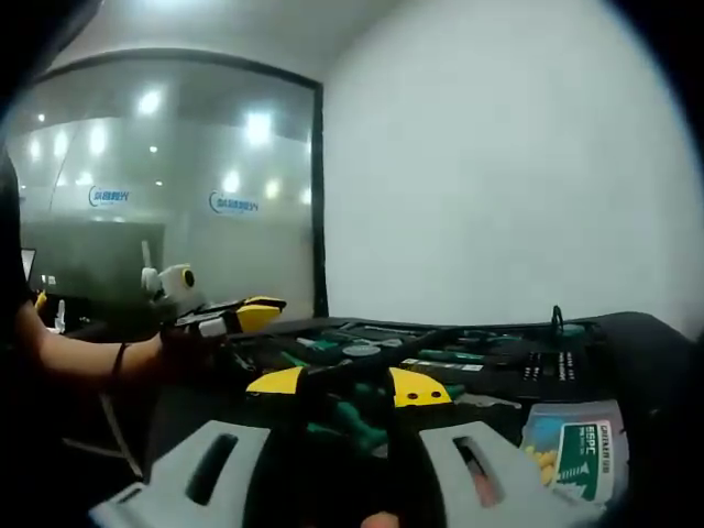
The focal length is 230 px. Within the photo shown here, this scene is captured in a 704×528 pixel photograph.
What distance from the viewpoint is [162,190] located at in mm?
735

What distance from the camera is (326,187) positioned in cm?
117.9

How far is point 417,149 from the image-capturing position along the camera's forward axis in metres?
0.721

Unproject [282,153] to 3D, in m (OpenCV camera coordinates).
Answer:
(-0.365, -0.594, 1.119)

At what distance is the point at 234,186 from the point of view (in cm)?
95.4

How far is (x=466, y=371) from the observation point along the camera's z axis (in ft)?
0.643

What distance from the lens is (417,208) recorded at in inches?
28.85

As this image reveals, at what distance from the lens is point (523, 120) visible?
1.348 ft

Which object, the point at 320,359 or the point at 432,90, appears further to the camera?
the point at 432,90

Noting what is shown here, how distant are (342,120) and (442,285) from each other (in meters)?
0.993

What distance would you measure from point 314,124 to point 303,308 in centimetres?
110.3

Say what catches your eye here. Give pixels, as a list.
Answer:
- glass (166, 220)

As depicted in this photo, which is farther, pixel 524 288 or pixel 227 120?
pixel 227 120

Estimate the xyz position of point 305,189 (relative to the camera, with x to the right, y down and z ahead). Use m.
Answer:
(-0.238, -0.394, 1.185)

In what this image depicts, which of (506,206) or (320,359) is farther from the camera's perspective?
(506,206)

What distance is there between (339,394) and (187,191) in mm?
1045

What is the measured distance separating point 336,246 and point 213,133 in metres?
0.868

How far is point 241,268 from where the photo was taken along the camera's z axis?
0.947 m
